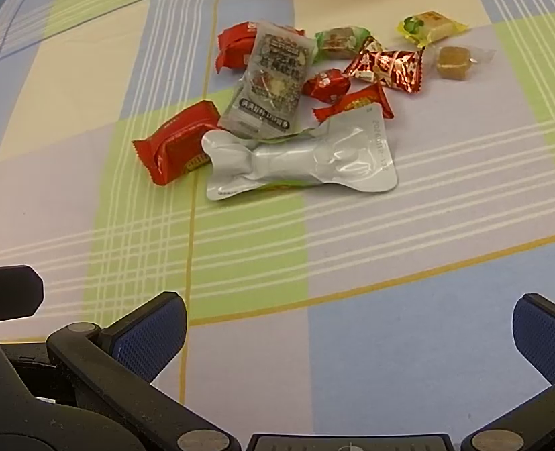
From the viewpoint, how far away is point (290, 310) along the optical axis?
0.869ft

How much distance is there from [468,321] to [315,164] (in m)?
0.12

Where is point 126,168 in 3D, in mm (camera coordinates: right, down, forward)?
(-111, -39, 357)

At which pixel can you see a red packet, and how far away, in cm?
(172, 149), 31.2 cm

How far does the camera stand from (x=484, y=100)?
0.946 feet

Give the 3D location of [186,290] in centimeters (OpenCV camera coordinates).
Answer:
(-5.3, 3.9, 29.2)

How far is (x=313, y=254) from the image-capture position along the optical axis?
0.906 feet

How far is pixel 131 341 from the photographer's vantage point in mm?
106

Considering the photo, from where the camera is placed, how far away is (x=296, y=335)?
257 millimetres

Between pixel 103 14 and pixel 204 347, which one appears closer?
pixel 204 347

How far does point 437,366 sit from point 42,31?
545 mm

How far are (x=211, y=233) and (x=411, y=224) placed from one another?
0.12m

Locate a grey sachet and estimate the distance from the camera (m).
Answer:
(270,80), 0.313 m

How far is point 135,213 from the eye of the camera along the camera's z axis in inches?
13.15

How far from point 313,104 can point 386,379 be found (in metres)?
0.19

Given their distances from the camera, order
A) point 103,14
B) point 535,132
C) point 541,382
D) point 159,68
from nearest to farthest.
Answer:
point 541,382 < point 535,132 < point 159,68 < point 103,14

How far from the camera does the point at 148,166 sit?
1.047 ft

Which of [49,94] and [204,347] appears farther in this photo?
[49,94]

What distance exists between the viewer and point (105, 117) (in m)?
0.40

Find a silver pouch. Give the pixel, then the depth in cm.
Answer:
[303, 162], 28.5 cm
